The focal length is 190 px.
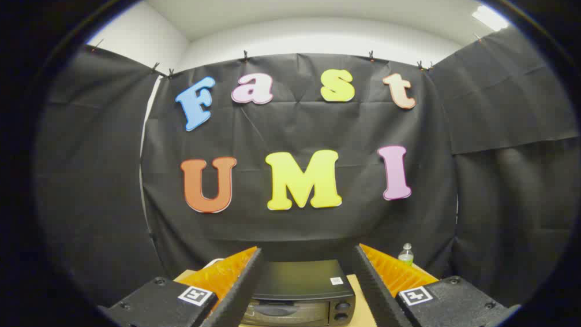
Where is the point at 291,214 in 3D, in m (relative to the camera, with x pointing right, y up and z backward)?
(0.002, -0.262, -0.819)

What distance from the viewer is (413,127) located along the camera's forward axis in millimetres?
844

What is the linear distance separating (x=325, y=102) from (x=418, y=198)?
763 millimetres

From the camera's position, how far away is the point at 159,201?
2.713 ft

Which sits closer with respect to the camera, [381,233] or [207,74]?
[381,233]

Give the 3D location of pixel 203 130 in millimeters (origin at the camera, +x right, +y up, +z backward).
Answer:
(-476, 213, -925)

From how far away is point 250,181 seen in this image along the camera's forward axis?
0.864 metres

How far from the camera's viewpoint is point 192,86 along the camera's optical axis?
0.974m

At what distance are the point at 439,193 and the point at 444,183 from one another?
75 mm

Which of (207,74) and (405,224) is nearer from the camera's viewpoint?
(405,224)

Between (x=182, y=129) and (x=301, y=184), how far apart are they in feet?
2.508

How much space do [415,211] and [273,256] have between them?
763 millimetres

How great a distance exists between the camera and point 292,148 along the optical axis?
888mm

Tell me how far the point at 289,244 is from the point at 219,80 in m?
1.134

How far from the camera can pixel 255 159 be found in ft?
2.911

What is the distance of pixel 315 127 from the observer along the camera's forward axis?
903 millimetres

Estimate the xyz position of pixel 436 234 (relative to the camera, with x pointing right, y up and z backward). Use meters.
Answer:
(0.810, -0.445, -0.724)

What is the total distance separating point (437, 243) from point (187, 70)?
2.065 meters

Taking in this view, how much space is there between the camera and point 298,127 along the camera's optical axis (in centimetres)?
90.5

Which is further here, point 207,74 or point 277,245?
point 207,74

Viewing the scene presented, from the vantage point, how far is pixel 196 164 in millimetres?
884
